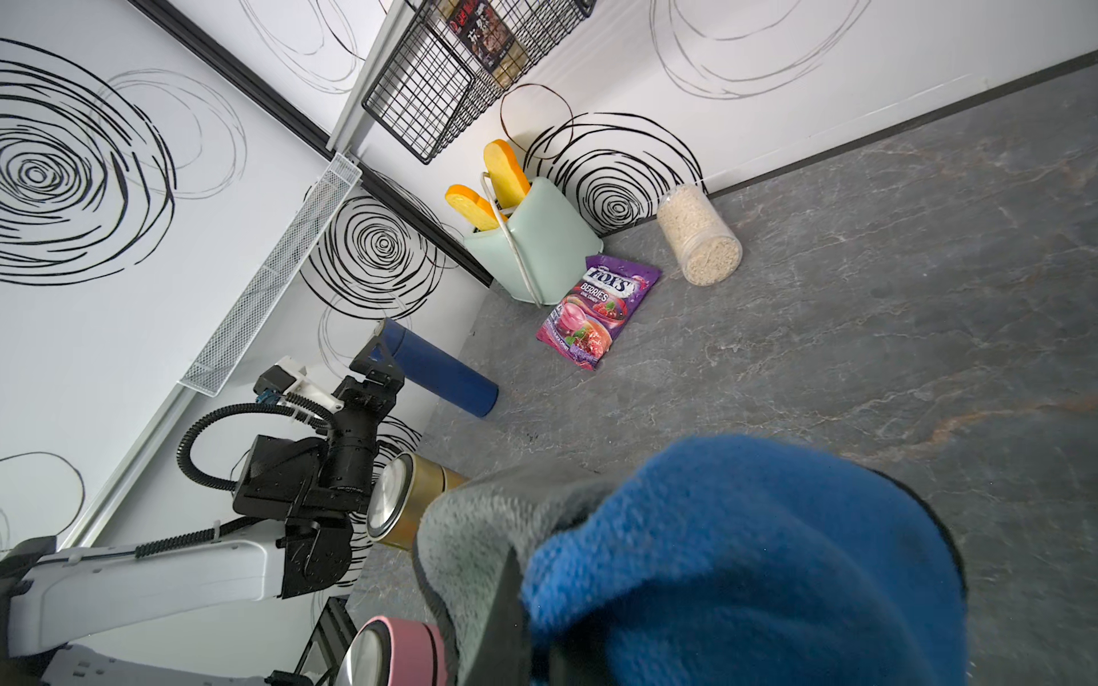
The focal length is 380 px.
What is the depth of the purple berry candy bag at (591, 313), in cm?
54.5
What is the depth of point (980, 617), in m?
0.214
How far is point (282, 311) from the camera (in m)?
0.729
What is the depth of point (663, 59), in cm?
45.1
